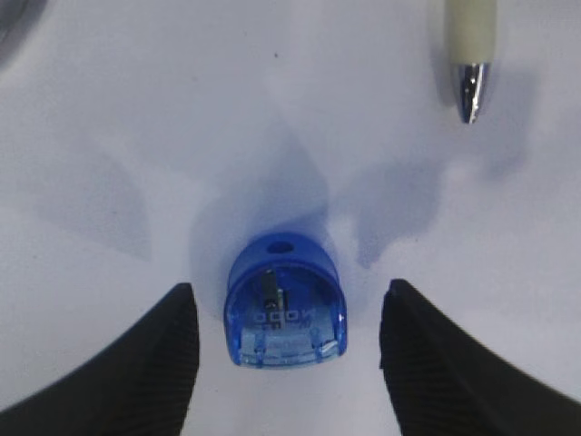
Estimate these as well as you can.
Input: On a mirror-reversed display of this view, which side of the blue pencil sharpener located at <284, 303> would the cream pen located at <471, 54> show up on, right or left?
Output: Left
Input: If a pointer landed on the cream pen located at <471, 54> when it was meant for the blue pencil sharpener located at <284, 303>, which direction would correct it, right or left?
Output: Left
